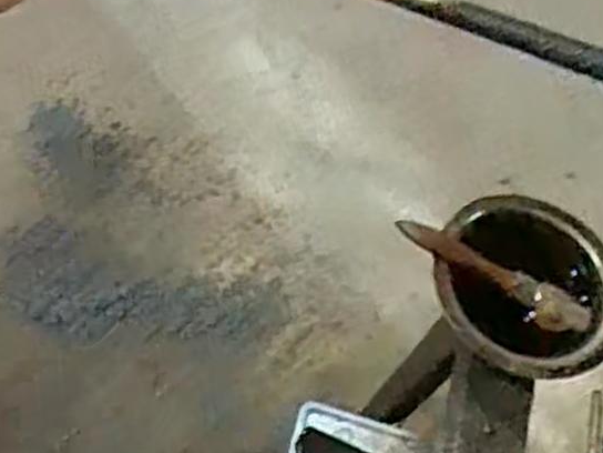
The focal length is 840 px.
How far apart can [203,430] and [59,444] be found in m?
0.222

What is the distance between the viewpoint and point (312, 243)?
1546 mm

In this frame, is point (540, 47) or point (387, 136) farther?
point (387, 136)

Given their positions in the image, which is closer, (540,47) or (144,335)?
(540,47)

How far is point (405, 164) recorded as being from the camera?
1.617 metres

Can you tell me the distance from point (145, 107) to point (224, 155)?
0.177 metres

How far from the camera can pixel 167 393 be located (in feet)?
4.427

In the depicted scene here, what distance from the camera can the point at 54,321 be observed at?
133.8 centimetres

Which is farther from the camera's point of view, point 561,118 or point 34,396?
point 561,118

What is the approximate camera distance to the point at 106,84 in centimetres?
154.3

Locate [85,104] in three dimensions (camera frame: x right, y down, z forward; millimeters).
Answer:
(-405, -227, 1528)

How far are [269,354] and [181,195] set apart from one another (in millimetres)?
339

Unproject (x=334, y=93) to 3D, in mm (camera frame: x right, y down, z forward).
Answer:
(64, -263, 1667)

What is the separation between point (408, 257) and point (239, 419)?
1.333 feet

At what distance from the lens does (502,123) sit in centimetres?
159.5

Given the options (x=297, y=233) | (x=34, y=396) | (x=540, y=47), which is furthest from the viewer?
(x=297, y=233)

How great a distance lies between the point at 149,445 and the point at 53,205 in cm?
46.4

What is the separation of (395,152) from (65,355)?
0.716 m

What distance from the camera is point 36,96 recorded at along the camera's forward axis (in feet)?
4.986

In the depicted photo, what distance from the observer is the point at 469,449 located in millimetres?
637

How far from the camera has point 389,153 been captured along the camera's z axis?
5.306ft

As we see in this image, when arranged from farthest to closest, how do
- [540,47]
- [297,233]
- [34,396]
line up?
[297,233] → [34,396] → [540,47]

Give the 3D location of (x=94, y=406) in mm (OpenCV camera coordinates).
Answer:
(-323, 281, 1305)
